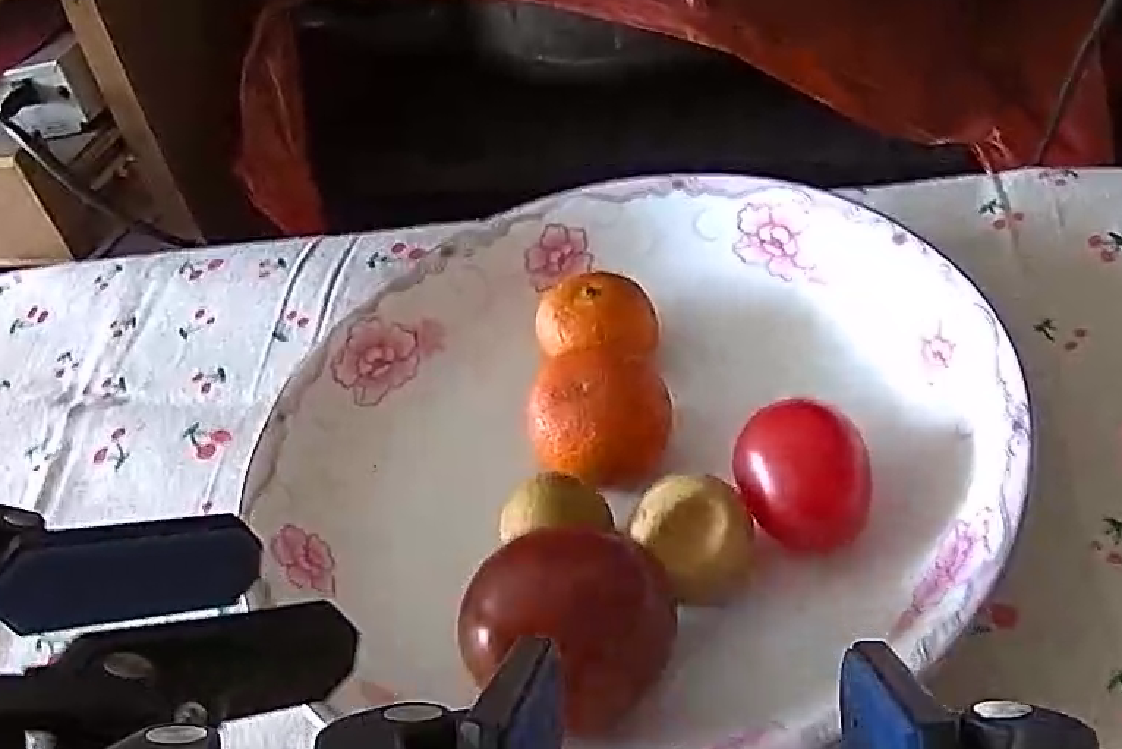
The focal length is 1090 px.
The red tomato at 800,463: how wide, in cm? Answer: Roughly 2.9 cm.
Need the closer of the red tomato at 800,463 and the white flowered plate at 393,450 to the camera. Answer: The red tomato.
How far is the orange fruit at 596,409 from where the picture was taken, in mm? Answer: Roughly 244 mm.
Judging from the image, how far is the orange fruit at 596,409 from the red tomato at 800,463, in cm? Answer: Roughly 4.9 cm.
